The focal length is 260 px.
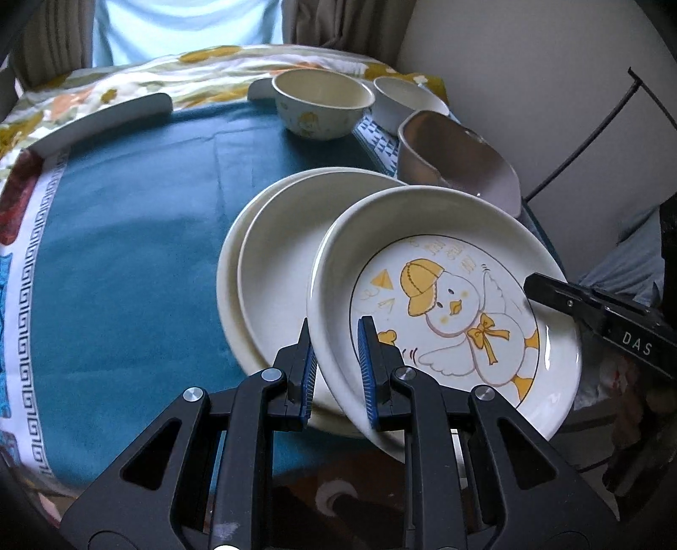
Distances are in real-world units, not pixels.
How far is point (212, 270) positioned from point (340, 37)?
1435 mm

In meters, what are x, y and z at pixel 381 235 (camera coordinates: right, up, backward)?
(0.025, 0.013, -0.151)

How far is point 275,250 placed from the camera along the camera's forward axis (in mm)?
165

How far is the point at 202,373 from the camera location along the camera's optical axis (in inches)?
5.49

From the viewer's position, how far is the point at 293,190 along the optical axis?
17.8cm

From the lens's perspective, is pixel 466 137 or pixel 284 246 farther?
pixel 466 137

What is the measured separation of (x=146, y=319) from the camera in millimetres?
144

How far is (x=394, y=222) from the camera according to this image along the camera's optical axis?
153 mm

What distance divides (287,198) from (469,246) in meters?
0.131

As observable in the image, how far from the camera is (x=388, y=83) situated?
1.055 ft

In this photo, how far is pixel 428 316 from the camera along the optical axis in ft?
0.443

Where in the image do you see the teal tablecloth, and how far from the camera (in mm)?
(127, 237), 166 mm

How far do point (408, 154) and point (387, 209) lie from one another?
0.088 meters

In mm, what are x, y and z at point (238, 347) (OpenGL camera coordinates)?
(-50, -44, -117)

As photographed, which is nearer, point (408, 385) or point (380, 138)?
point (408, 385)

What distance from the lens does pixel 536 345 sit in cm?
12.8

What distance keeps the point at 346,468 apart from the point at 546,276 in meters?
0.181

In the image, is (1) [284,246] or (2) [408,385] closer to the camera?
(2) [408,385]
